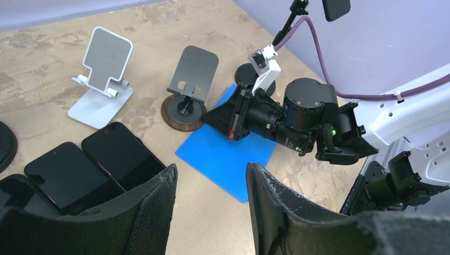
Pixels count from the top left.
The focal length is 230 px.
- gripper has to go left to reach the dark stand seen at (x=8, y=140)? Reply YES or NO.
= YES.
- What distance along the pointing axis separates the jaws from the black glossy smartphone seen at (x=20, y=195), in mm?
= 57
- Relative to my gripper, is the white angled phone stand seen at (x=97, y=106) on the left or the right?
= left
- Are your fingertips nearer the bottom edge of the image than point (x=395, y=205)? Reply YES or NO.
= NO.
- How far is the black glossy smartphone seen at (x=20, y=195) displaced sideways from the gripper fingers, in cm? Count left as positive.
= +26.9
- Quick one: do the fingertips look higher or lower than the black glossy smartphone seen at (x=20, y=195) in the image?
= Higher.
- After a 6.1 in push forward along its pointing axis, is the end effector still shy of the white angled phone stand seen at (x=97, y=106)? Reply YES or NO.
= YES.
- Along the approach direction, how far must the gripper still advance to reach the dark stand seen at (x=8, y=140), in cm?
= 12.7
